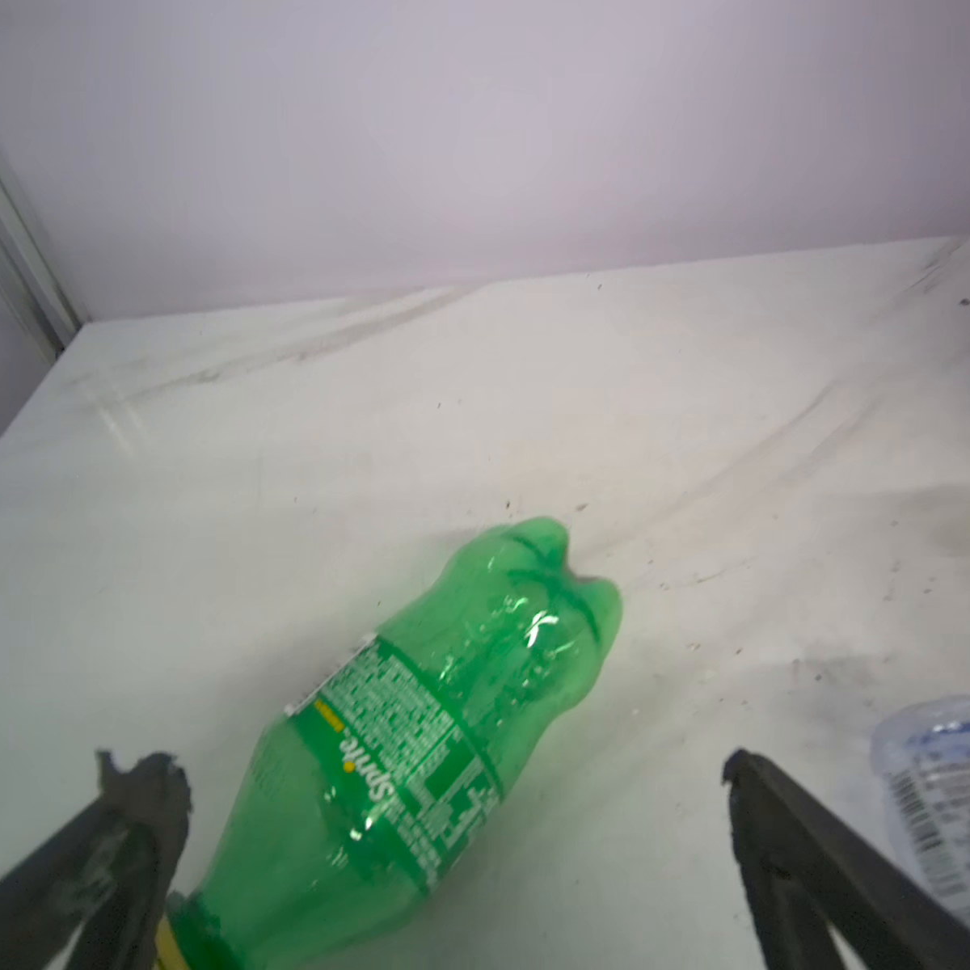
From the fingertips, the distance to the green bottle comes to 0.051 metres.
